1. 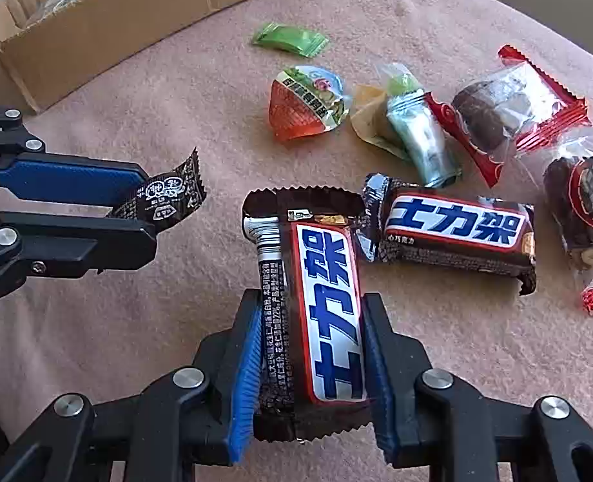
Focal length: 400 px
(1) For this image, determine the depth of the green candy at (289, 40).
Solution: 222 millimeters
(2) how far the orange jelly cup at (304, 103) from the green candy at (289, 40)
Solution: 71 millimeters
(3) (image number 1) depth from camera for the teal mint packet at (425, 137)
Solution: 164 millimeters
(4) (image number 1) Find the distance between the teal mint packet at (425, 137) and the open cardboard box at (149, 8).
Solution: 198 millimeters
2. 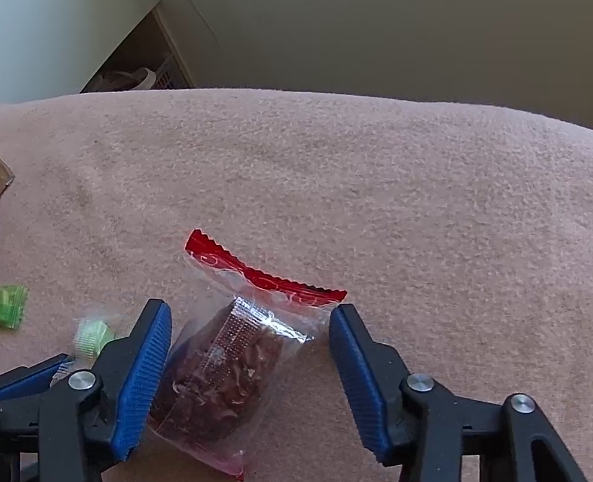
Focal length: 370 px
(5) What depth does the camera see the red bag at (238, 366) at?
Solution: 101 millimeters
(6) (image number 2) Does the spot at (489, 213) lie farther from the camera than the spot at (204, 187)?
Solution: No
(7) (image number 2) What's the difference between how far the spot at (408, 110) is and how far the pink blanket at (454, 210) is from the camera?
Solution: 29 millimeters
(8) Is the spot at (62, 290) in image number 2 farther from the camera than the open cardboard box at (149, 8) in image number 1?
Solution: No
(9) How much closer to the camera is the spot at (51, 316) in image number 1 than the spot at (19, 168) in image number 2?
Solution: 53 millimeters
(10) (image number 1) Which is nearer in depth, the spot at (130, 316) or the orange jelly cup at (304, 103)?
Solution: The spot at (130, 316)
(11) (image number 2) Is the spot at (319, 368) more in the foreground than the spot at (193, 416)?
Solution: No
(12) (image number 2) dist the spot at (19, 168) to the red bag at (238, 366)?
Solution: 228 millimeters
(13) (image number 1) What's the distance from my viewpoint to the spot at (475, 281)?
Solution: 149 millimeters
